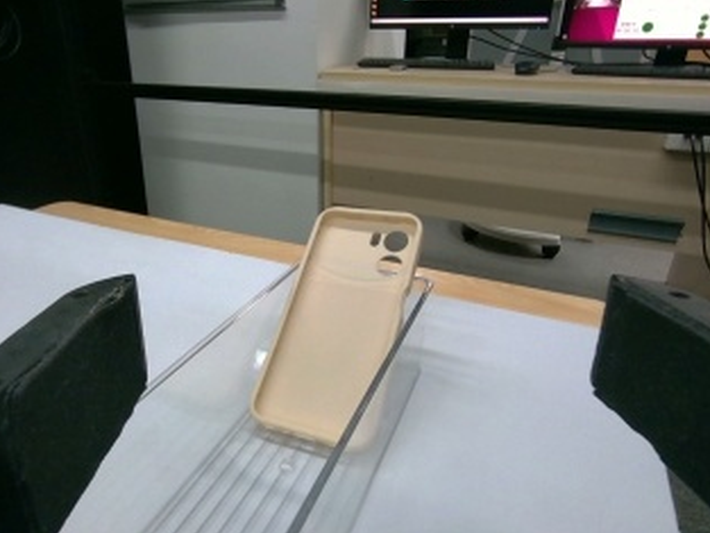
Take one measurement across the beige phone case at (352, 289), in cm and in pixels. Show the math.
True size: about 16.8 cm
Opposite edges: (299, 435), (381, 211)
Size in the image = sqrt((381 - 299)^2 + (435 - 211)^2) = 239 px
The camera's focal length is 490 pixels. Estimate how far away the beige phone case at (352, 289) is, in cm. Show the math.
Depth = focal length * true size / size in the image = 490 * 16.8 / 239 = 34.4 cm
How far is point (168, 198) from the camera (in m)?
1.94
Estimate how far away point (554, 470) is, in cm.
27.6
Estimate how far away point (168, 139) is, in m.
1.82
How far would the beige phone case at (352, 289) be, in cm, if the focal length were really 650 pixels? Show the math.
Depth = focal length * true size / size in the image = 650 * 16.8 / 239 = 45.7 cm
